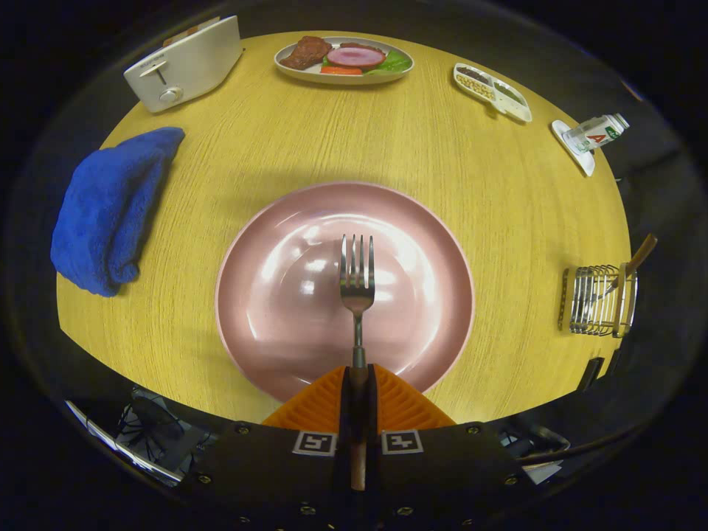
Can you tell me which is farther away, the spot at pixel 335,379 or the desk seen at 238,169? The desk seen at 238,169.
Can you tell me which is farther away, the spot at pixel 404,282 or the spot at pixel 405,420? The spot at pixel 404,282.
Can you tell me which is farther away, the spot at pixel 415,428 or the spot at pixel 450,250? The spot at pixel 450,250.
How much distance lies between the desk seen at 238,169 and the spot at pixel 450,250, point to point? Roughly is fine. About 21 cm.
